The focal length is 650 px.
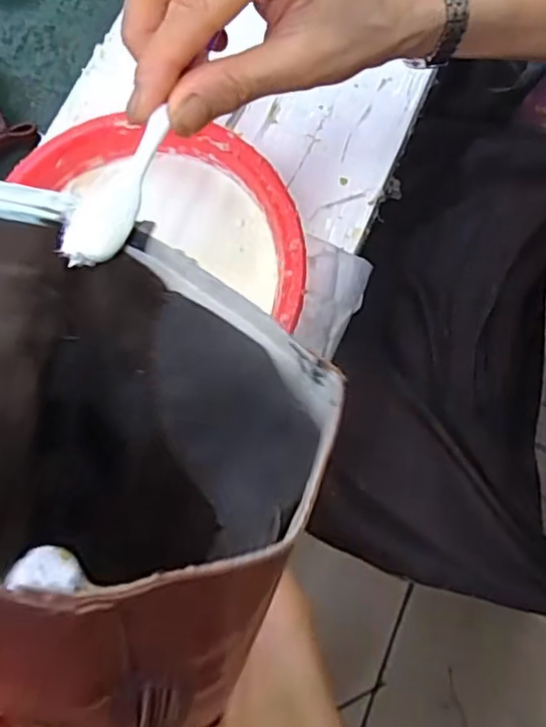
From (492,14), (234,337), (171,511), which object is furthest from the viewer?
(492,14)

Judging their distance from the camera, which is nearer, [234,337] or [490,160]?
[234,337]

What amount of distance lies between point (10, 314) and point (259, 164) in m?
0.216

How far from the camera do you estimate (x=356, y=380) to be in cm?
52.6

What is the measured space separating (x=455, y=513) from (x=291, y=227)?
235 mm

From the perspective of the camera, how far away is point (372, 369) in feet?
1.716

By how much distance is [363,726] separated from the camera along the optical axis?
3.919 feet

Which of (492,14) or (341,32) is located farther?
(492,14)

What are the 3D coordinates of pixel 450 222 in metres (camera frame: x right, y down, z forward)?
(0.141, -0.114, 0.498)

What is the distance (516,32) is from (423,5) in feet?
0.225

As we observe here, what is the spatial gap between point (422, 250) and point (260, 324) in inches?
12.67

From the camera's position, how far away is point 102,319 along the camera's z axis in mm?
232

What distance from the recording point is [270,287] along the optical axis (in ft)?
1.368

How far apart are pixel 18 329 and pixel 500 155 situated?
420mm

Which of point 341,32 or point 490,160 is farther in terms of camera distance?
point 490,160

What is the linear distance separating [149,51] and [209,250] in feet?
0.641

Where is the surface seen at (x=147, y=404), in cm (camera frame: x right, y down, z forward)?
(-4.2, 1.0, 23.7)

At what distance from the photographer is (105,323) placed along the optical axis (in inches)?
9.14

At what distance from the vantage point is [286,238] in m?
0.387

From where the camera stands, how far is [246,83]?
233 mm

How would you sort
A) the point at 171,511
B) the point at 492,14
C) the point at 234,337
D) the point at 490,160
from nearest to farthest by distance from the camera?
the point at 234,337, the point at 171,511, the point at 492,14, the point at 490,160

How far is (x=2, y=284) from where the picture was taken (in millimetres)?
209

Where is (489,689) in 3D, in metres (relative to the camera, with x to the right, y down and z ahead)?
(0.351, 0.483, 1.218)
